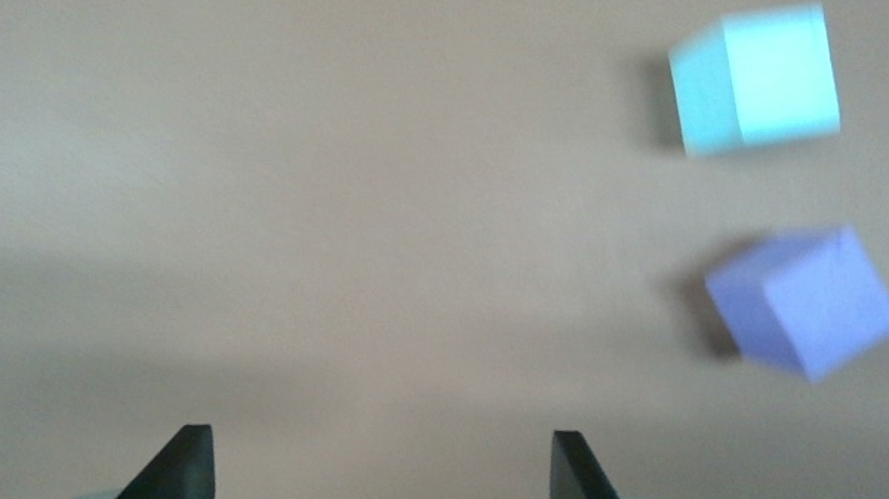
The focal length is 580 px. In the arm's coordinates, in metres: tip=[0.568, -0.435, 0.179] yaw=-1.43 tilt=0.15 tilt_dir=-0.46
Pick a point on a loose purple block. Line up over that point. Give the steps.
Loose purple block: pixel (803, 299)
Where the gripper would land: (377, 356)
Gap right in the image ≈ 0.227 m
Gap up in the image ≈ 0.032 m
Image right, in the arm's axes = (cos(yaw), sin(yaw)) = (cos(-1.43), sin(-1.43)) = (0.140, -0.990)
Image up, in the arm's axes = (-sin(yaw), cos(yaw)) = (0.990, 0.140)
Move = gap right × image right + gap up × image up = 0.227 × (0.140, -0.990) + 0.032 × (0.990, 0.140) = (0.063, -0.220) m
New position = tip + move = (0.568, -0.435) + (0.063, -0.220) = (0.631, -0.655) m
Length of the move = √(0.063² + (-0.220)²) = 0.229 m
Lined up to begin with (within 0.02 m)? 0.229 ≥ 0.02, so no
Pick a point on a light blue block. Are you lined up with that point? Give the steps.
Light blue block: pixel (756, 77)
Where the gripper would land: (377, 356)
Gap right in the image ≈ 0.203 m
Gap up in the image ≈ 0.151 m
Image right, in the arm's axes = (cos(yaw), sin(yaw)) = (cos(-1.43), sin(-1.43)) = (0.140, -0.990)
Image up, in the arm's axes = (-sin(yaw), cos(yaw)) = (0.990, 0.140)
Move = gap right × image right + gap up × image up = 0.203 × (0.140, -0.990) + 0.151 × (0.990, 0.140) = (0.178, -0.180) m
New position = tip + move = (0.568, -0.435) + (0.178, -0.180) = (0.746, -0.615) m
Length of the move = √(0.178² + (-0.180)²) = 0.253 m
Lined up (within 0.02 m)? 0.253 ≥ 0.02, so no
